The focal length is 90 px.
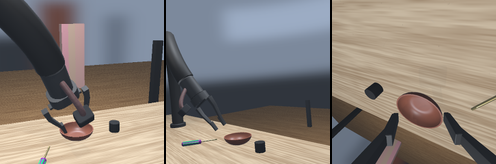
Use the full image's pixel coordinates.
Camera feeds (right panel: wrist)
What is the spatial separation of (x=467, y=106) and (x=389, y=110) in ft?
0.766

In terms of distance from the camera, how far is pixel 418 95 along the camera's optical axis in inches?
6.55

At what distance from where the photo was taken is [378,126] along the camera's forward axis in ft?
8.292

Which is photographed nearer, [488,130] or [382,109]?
[488,130]

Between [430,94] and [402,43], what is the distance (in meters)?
0.111

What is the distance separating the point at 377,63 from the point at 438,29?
14.2cm

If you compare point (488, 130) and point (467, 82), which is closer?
point (467, 82)

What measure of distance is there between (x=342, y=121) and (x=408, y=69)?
194.8cm

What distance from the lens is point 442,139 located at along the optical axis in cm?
27.2

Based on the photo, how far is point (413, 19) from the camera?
125 mm

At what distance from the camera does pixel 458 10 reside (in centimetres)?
10.2

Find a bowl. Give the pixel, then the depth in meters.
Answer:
[419,110], 0.229 meters

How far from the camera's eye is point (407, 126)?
1.049 feet

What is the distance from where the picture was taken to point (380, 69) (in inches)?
8.29

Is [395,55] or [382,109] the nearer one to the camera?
[395,55]

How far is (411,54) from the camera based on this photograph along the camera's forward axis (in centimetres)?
15.7

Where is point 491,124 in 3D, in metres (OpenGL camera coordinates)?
(0.146, -0.080, -0.169)

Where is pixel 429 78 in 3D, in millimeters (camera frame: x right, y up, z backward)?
(28, 6, -170)

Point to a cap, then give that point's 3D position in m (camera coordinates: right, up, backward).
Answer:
(374, 91), at (-0.098, -0.022, -0.227)
